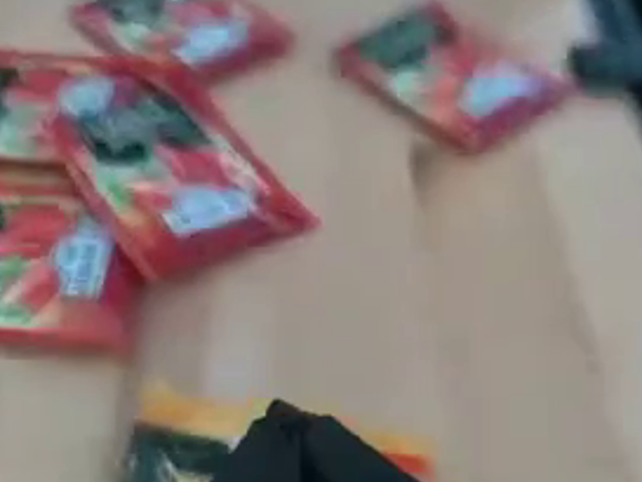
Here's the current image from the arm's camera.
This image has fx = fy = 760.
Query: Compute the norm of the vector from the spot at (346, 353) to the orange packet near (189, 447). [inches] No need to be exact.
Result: My estimate is 2 inches.
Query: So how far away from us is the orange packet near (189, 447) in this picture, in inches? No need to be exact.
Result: 7 inches from the camera.
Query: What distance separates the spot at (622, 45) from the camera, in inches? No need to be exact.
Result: The spot at (622, 45) sits about 13 inches away.
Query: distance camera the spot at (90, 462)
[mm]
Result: The camera is 186 millimeters from the spot at (90, 462).
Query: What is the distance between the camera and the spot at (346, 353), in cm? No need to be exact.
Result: Depth: 22 centimeters.
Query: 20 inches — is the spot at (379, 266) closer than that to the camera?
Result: yes
